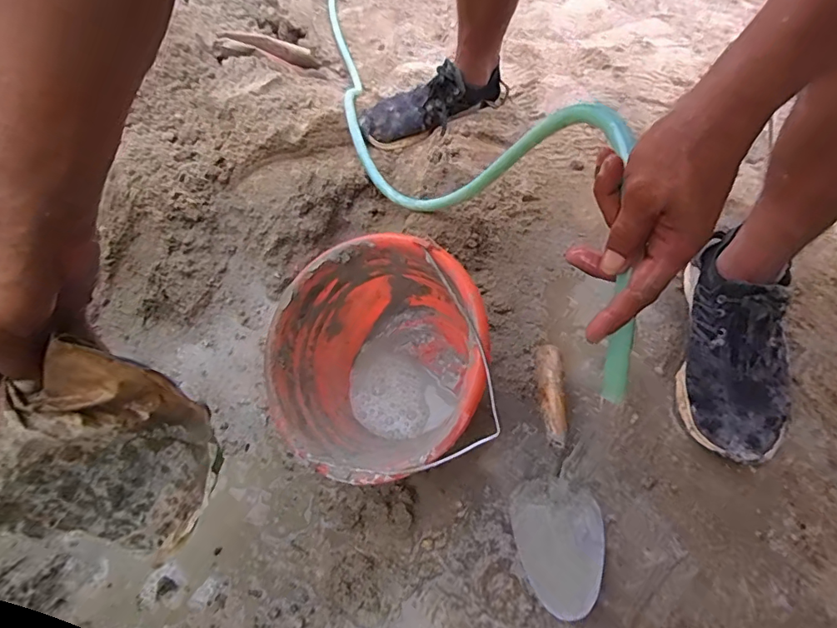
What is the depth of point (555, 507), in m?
0.50
